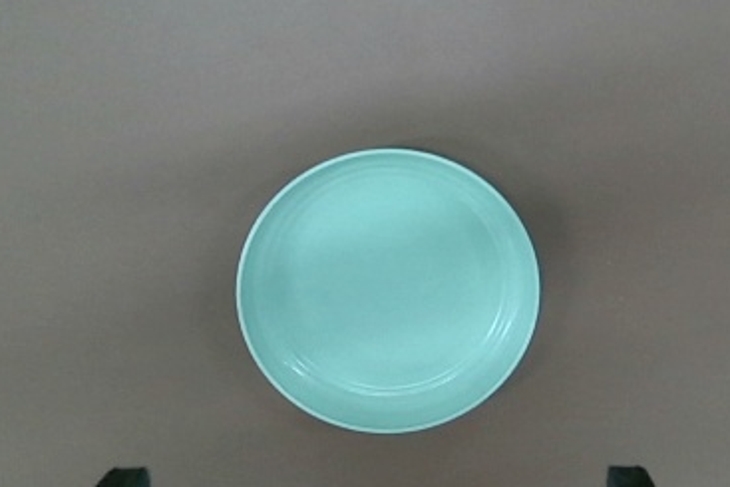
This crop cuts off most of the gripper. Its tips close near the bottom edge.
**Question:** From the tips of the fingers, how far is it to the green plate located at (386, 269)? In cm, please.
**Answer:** Roughly 35.8 cm

